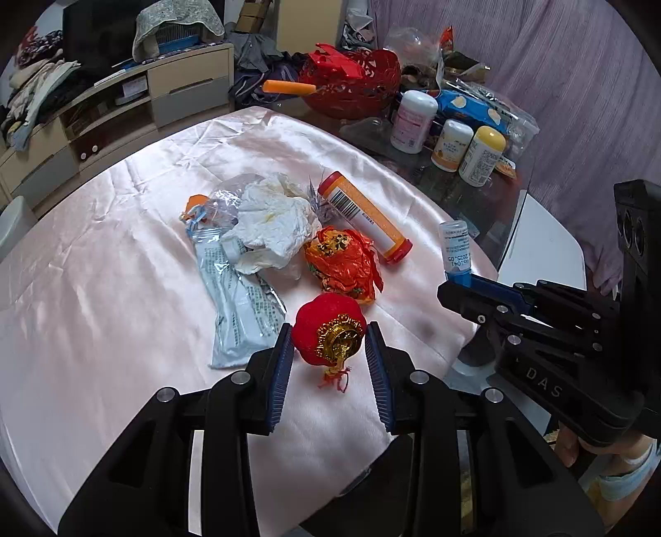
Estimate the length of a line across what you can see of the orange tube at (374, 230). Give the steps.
Real size ≈ 10.0 cm
Edges: (324, 180), (403, 258)
Size in pixels = √((403 - 324)² + (258 - 180)²) = 111 px
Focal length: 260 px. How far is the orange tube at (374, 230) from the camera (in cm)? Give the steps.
Distance from the camera = focal length · real size / size in pixels = 260 · 10.0 / 111 = 23.4 cm
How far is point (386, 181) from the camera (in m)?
0.294
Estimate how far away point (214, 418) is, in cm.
5.6
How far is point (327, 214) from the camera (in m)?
0.239
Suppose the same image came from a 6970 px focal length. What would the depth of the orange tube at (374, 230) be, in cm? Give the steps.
Distance from the camera = focal length · real size / size in pixels = 6970 · 10.0 / 111 = 627.9 cm
